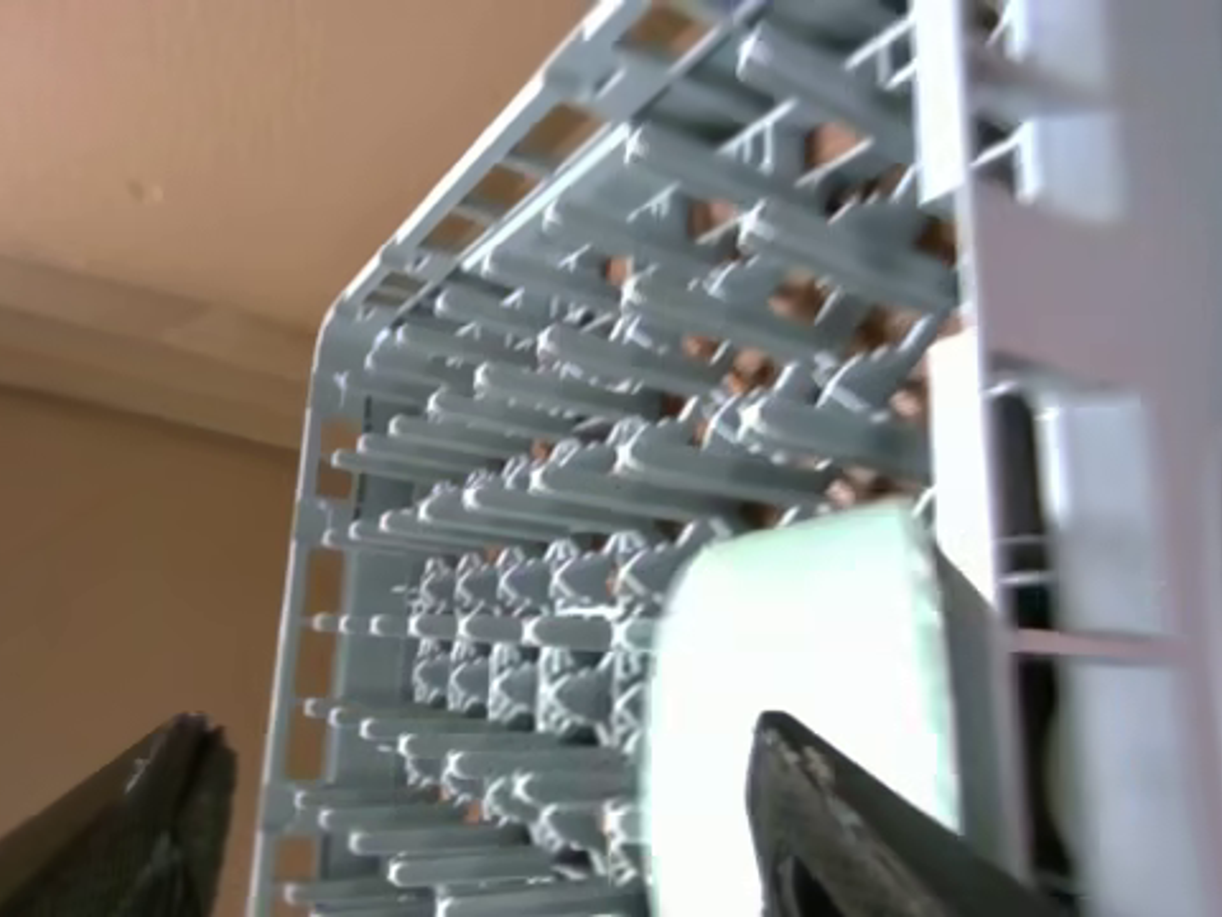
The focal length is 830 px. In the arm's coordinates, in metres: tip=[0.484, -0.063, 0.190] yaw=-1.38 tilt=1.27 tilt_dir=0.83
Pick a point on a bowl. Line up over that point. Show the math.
Bowl: pixel (793, 689)
Where the gripper would land: (965, 777)
Error right in the image ≈ -0.017 m
Error up in the image ≈ 0.014 m
Image right, in the arm's axes = (cos(yaw), sin(yaw)) = (cos(-1.38), sin(-1.38)) = (0.190, -0.982)
Image up, in the arm's axes = (-sin(yaw), cos(yaw)) = (0.982, 0.190)
Move = error right × image right + error up × image up = -0.017 × (0.190, -0.982) + 0.014 × (0.982, 0.190) = (0.011, 0.019) m
New position = tip + move = (0.484, -0.063) + (0.011, 0.019) = (0.495, -0.044) m
Distance to move = √(0.011² + 0.019²) = 0.022 m
Lined up to begin with (within 0.02 m)? 0.022 ≥ 0.02, so no
